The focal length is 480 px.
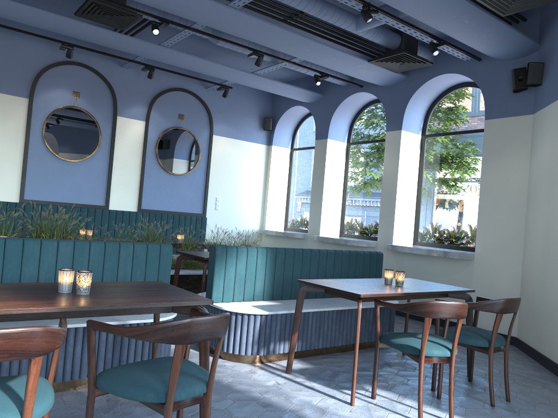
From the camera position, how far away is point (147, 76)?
25.0 feet

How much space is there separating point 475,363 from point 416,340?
1746 mm

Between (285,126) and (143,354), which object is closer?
(143,354)

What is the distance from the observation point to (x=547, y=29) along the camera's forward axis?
212 inches

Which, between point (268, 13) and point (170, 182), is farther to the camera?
point (170, 182)

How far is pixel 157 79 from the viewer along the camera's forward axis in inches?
325

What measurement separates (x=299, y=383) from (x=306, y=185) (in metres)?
6.12

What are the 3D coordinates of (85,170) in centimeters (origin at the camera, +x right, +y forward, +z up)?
(-304, 760, 61)

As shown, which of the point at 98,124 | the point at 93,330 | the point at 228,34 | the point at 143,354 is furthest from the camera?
the point at 98,124

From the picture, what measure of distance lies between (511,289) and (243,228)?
5.13 m

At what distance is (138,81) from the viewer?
318 inches

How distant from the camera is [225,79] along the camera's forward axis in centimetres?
771

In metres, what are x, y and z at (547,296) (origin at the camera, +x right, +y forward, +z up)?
(2.68, 4.82, -0.87)

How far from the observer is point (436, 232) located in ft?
23.2

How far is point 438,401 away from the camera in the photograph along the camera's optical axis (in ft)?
11.5

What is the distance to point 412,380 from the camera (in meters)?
3.96

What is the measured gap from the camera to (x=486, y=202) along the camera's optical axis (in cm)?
597

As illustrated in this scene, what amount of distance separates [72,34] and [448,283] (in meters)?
5.84

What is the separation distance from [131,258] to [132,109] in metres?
4.92

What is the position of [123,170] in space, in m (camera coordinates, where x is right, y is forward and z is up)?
(-2.56, 7.97, 0.64)

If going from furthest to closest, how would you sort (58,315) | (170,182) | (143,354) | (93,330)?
1. (170,182)
2. (143,354)
3. (58,315)
4. (93,330)

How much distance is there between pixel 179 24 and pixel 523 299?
16.8 ft

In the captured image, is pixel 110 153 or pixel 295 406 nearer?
pixel 295 406
